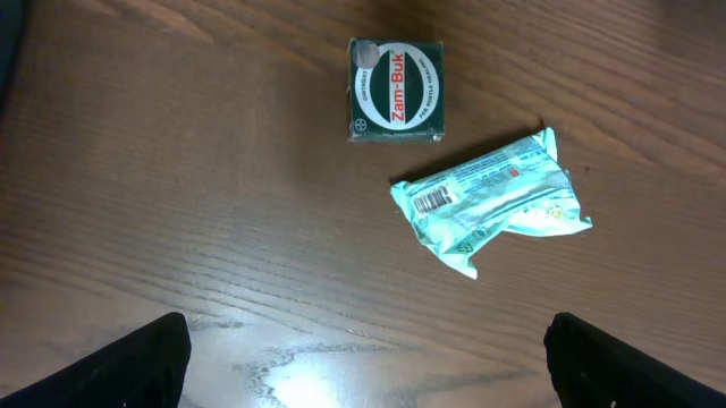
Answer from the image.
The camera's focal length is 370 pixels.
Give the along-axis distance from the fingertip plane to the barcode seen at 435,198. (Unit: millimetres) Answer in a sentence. The gripper's remaining advance to be level with the barcode seen at 435,198 is 150 mm.
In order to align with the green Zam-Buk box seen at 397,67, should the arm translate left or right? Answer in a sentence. Horizontally, the green Zam-Buk box seen at 397,67 is offset from the gripper to the right.
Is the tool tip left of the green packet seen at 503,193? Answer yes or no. yes
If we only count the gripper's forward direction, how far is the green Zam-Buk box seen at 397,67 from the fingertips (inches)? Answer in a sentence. Along the gripper's pointing direction, the green Zam-Buk box seen at 397,67 lies ahead of the fingertips by 7.2 in.
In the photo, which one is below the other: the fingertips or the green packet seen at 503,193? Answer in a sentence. In the photo, the fingertips are below the green packet seen at 503,193.
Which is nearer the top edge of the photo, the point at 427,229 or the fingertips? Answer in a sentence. The point at 427,229 is nearer the top of the photo than the fingertips.
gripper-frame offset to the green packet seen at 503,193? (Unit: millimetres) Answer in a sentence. In the end effector's own frame, reaching the green packet seen at 503,193 takes a move of 90 mm to the right, 27 mm down and 148 mm forward.
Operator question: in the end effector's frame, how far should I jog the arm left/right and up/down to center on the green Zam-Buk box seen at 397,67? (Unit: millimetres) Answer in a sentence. The sideways and vertical offset from the gripper's axis to the green Zam-Buk box seen at 397,67 is 20 mm to the right and 47 mm up.
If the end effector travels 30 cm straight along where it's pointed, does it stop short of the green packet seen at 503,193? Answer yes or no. no
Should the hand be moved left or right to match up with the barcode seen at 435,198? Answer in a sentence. In the photo, the barcode seen at 435,198 is found to the right of the gripper.
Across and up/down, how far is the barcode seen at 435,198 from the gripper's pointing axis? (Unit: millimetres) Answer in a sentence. The sideways and vertical offset from the gripper's axis to the barcode seen at 435,198 is 46 mm to the right and 32 mm down.
